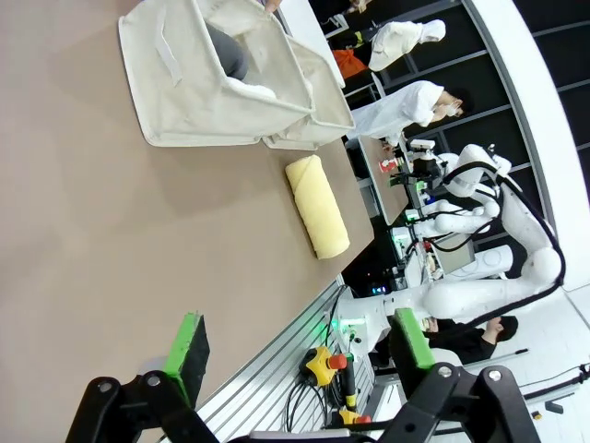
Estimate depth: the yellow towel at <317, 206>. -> About 26.3 inches
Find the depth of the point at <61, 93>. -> About 11.1 inches
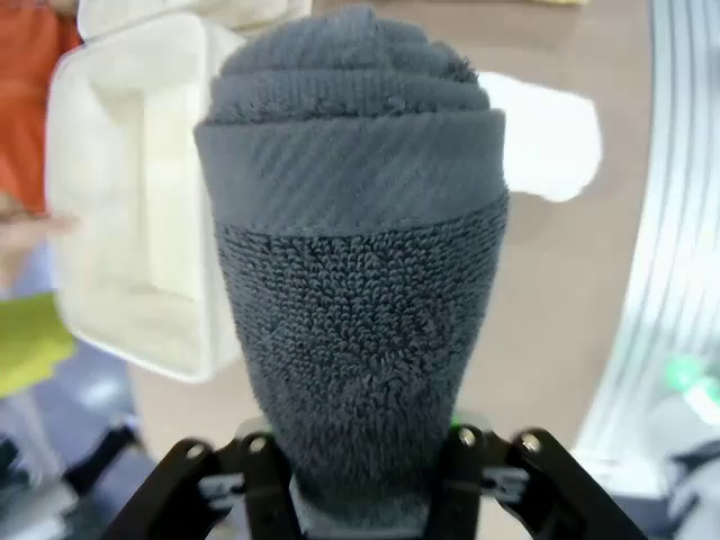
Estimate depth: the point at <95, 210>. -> About 15.1 inches
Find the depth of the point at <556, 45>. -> About 11.0 inches
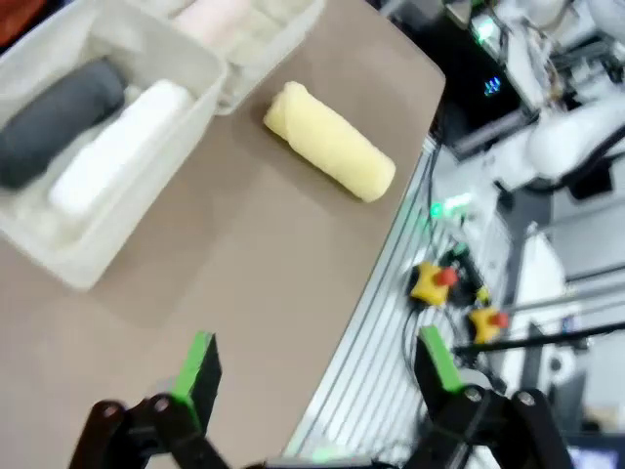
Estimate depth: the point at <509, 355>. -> About 34.0 inches
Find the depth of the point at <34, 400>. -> About 10.9 inches
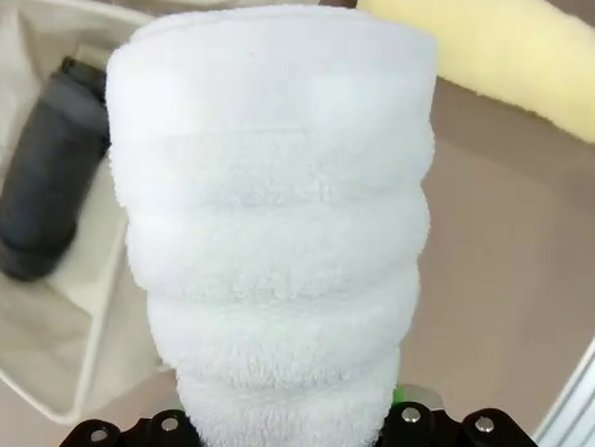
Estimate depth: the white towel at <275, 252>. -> About 3.3 inches
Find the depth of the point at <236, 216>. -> About 3.3 inches
